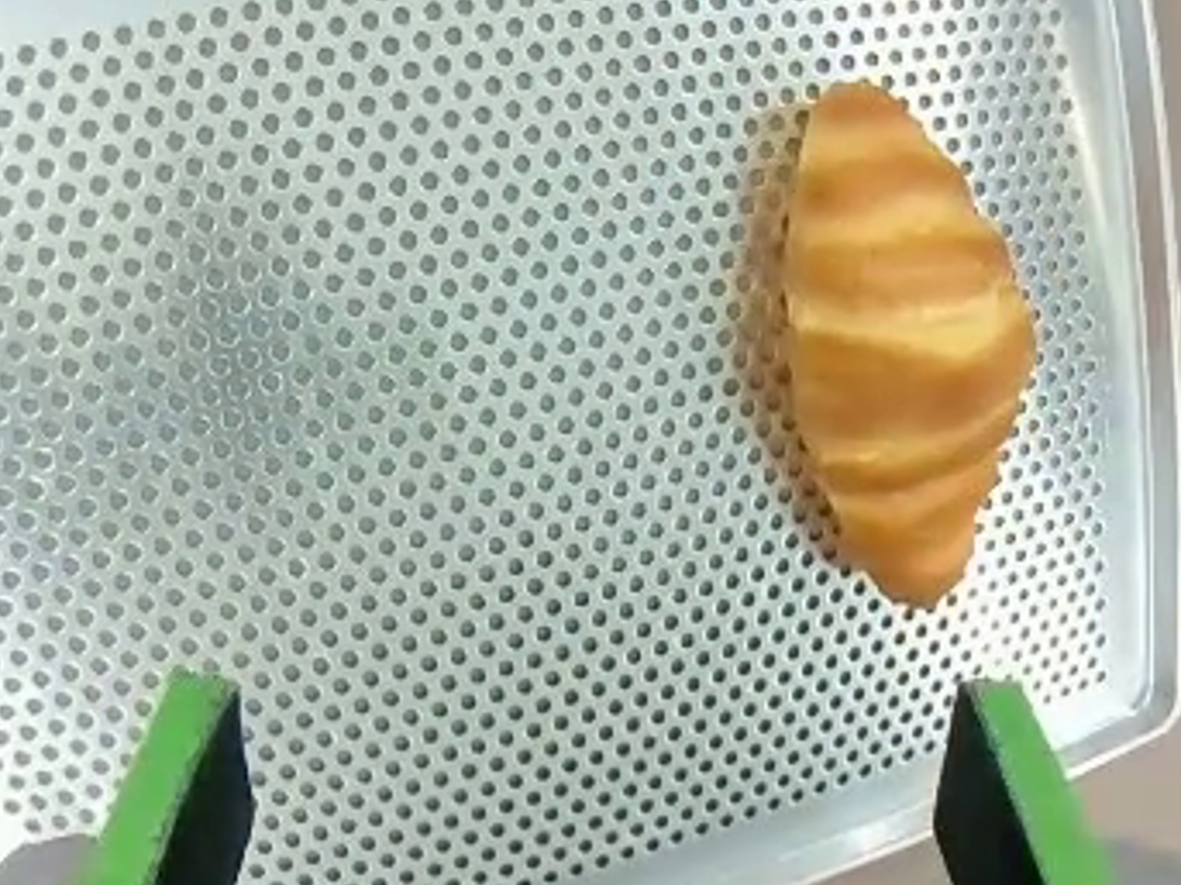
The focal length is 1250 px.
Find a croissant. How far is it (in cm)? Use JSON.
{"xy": [907, 304], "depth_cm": 30.3}
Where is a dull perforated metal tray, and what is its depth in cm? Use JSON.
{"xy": [249, 280], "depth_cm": 30.0}
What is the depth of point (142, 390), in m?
0.29
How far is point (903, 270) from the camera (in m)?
0.30
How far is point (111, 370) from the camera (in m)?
0.29
